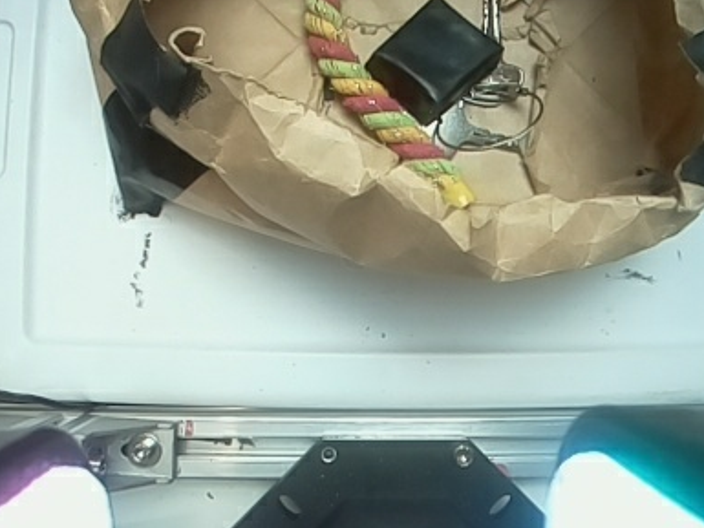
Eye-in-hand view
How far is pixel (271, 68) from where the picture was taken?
11.3 inches
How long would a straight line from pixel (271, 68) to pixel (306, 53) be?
0.7 inches
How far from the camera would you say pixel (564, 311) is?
11.7 inches
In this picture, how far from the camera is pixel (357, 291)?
11.5 inches
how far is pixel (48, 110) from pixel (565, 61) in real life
10.2 inches
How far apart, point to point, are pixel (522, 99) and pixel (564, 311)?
4.1 inches
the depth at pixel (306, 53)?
11.3 inches
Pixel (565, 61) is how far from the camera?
11.6 inches
